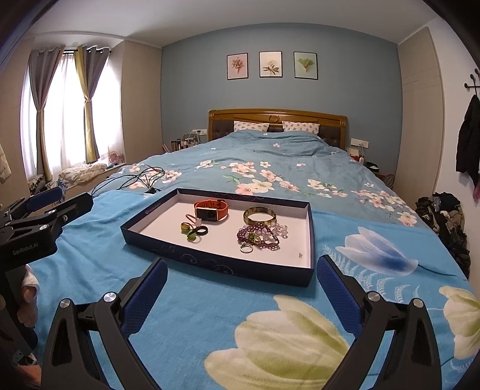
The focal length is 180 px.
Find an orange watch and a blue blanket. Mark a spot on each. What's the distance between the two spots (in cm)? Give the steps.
Orange watch: at (207, 210), depth ≈ 33.2 cm
Blue blanket: at (214, 331), depth ≈ 15.2 cm
Gap in the image plane ≈ 12.2 cm
Depth gap = 33.2 - 15.2 = 18.0 cm
Distance = √(gap in the image plane² + depth gap²) = √(12.2² + 18.0²) = 21.7 cm
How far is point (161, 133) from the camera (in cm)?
271.1
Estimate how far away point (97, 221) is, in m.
0.320
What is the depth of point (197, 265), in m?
0.235
